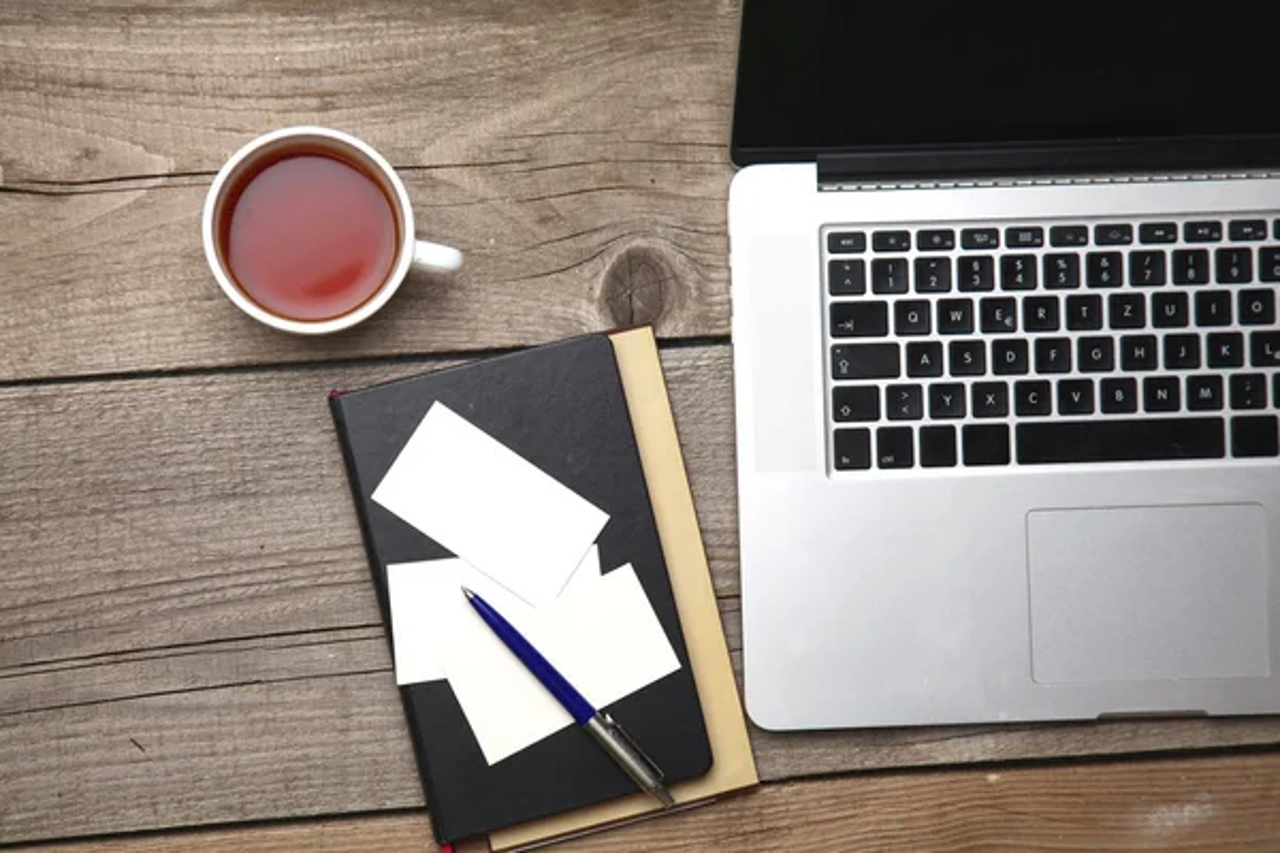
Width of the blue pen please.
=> 0.4 inches
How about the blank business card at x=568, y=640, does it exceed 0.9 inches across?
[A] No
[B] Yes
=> B
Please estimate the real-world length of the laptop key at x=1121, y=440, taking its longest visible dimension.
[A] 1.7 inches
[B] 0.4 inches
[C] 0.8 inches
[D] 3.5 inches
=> D
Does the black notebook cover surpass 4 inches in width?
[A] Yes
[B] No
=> A
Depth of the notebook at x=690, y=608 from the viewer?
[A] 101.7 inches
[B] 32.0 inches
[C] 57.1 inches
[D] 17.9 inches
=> B
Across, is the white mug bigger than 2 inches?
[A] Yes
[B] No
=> A
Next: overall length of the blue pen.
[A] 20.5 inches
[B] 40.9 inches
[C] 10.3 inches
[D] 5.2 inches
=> D
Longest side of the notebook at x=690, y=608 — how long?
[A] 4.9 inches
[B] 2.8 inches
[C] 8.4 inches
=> C
